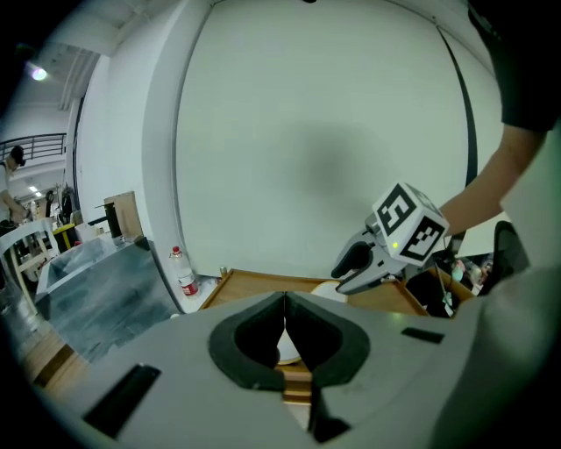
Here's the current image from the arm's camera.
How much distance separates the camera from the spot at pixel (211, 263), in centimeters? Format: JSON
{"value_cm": 65.7}

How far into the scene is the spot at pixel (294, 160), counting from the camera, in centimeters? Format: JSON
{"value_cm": 48.3}

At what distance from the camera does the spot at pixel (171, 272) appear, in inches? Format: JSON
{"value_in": 21.4}

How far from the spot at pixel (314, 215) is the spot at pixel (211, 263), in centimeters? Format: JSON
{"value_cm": 58.5}

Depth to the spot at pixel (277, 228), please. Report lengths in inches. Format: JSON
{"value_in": 22.5}

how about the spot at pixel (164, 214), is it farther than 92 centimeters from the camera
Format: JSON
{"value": false}

